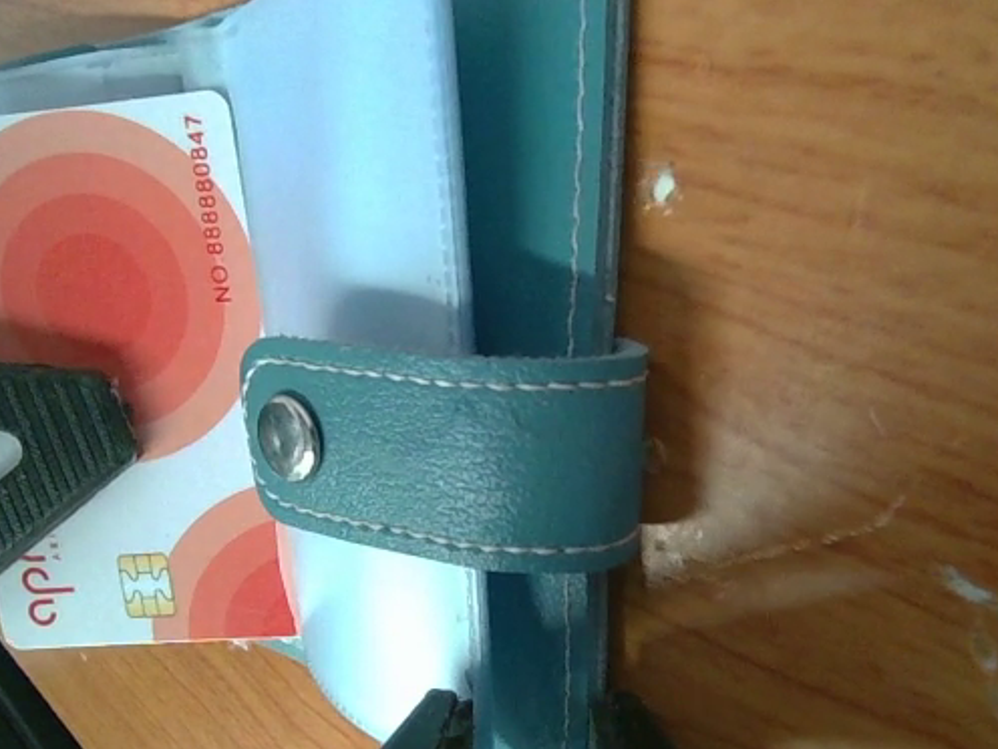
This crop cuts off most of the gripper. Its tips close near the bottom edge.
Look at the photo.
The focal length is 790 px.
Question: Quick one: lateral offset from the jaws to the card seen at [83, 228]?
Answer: 70 mm left

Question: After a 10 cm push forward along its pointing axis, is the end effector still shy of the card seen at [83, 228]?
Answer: no

